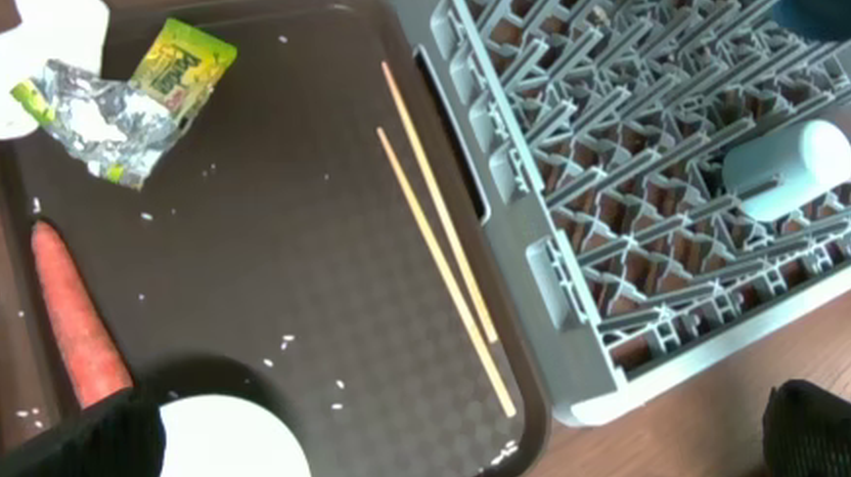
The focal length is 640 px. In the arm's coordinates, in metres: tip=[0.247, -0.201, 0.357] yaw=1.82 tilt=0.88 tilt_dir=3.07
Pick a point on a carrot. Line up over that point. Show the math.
Carrot: pixel (96, 368)
Spot straight below the gripper: (273, 427)
Gap right in the picture ≈ -0.101 m
Gap up in the picture ≈ 0.031 m
Picture right, in the arm's axes = (cos(yaw), sin(yaw)) = (cos(1.82), sin(1.82)) = (-0.247, 0.969)
Picture up, in the arm's axes = (-sin(yaw), cos(yaw)) = (-0.969, -0.247)
Move = gap right · picture right + gap up · picture up = -0.101 · (-0.247, 0.969) + 0.031 · (-0.969, -0.247) = (-0.005, -0.106) m
Goal = tip + move = (0.247, -0.201) + (-0.005, -0.106) = (0.242, -0.307) m
Distance to move = √((-0.005)² + (-0.106)²) = 0.106 m
Lined up before moving (within 0.02 m)? 0.106 ≥ 0.02, so no
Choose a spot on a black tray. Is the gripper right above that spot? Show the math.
Black tray: pixel (274, 253)
Spot straight below the gripper: (273, 427)
Gap right in the picture ≈ -0.008 m
Gap up in the picture ≈ 0.116 m
Picture right, in the arm's axes = (cos(yaw), sin(yaw)) = (cos(1.82), sin(1.82)) = (-0.247, 0.969)
Picture up, in the arm's axes = (-sin(yaw), cos(yaw)) = (-0.969, -0.247)
Move = gap right · picture right + gap up · picture up = -0.008 · (-0.247, 0.969) + 0.116 · (-0.969, -0.247) = (-0.110, -0.036) m
Goal = tip + move = (0.247, -0.201) + (-0.110, -0.036) = (0.137, -0.237) m
Distance to move = √((-0.110)² + (-0.036)²) = 0.116 m
Lined up (within 0.02 m)? 0.116 ≥ 0.02, so no
